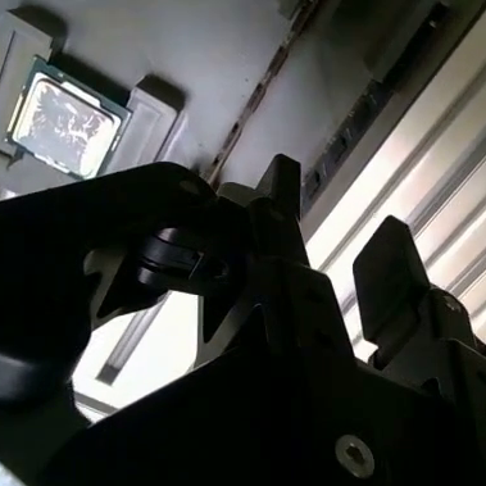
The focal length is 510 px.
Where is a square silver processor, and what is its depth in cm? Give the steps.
Location: (64, 127)
Edge pixels: (24, 101), (110, 151)
Apparent size = √((110 − 24)² + (151 − 101)²) = 99 px
Real size ≈ 3.4 cm
Depth = focal length × real size ÷ apparent size = 510 × 3.4 ÷ 99 = 17.5 cm
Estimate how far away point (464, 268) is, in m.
0.238
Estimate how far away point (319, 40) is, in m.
0.181
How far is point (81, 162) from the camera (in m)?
0.192
